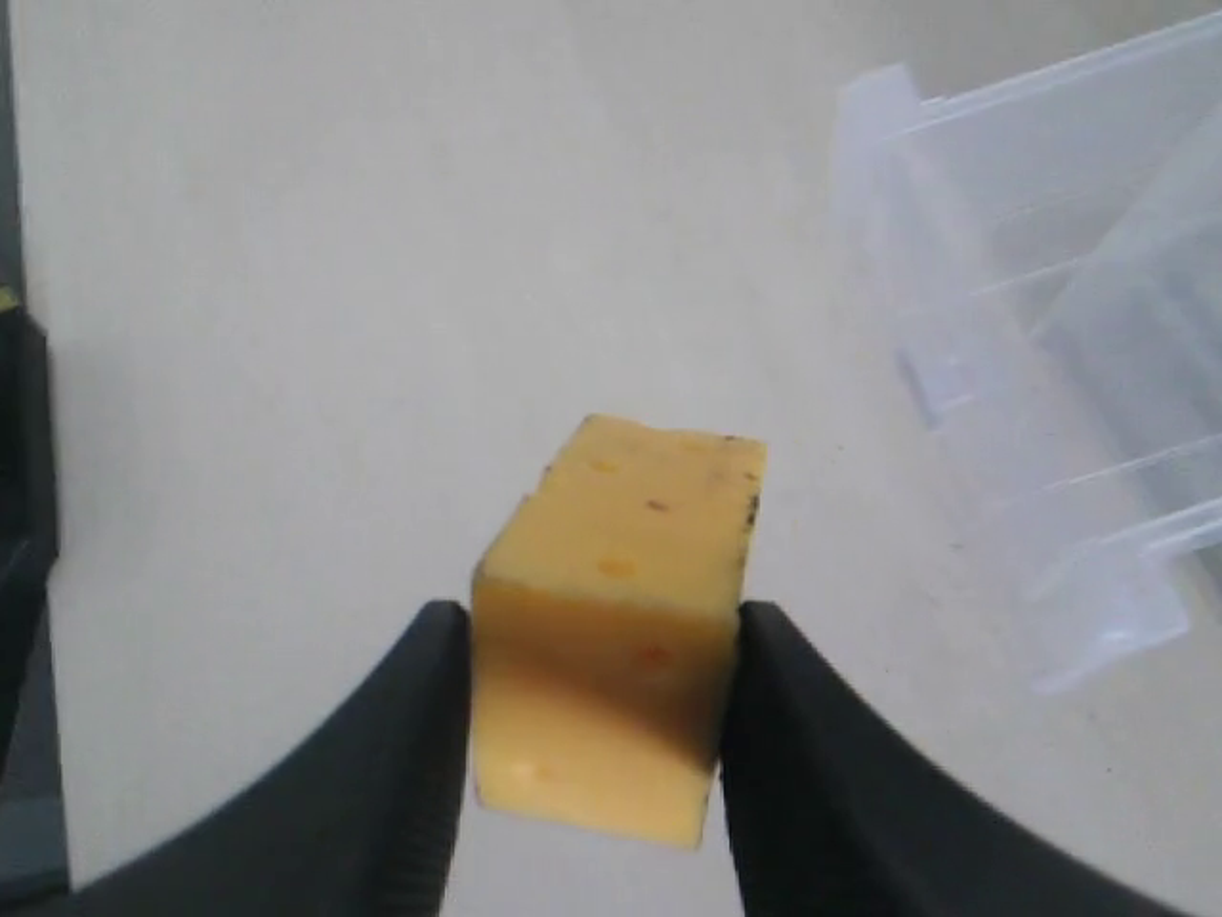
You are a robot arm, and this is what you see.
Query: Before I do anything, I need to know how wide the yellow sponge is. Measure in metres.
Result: I'd put it at 0.031 m.
